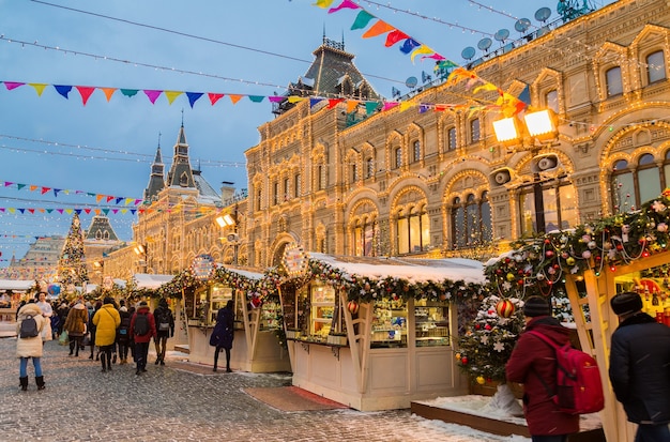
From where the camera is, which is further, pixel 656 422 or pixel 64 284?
pixel 64 284

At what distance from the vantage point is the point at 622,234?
5.84m

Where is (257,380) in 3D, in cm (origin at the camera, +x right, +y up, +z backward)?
(-176, -361, -1262)

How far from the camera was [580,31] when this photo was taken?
1662 cm

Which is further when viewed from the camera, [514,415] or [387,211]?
[387,211]

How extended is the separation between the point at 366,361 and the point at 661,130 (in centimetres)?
1082

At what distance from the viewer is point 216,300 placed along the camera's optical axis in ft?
53.3

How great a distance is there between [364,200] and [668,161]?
505 inches

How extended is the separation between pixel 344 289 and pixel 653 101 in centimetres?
1080

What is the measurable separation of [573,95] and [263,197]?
65.3 feet

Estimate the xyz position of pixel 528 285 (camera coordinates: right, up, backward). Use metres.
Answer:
(2.36, -0.78, -6.82)

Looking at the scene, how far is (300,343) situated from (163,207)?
4433 cm

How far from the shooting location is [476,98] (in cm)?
1886

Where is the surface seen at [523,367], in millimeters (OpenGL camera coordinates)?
(1388, -1077, -4098)

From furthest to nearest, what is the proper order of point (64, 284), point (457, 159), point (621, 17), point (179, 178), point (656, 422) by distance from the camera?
point (179, 178)
point (64, 284)
point (457, 159)
point (621, 17)
point (656, 422)

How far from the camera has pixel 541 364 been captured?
160 inches

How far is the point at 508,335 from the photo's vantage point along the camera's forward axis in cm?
817

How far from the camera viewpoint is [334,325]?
10266 millimetres

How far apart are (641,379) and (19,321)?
10611 millimetres

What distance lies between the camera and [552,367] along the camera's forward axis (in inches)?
159

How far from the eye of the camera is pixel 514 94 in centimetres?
1836

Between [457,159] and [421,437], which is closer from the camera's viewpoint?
[421,437]

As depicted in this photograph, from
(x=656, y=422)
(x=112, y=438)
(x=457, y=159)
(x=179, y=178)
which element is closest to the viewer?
(x=656, y=422)
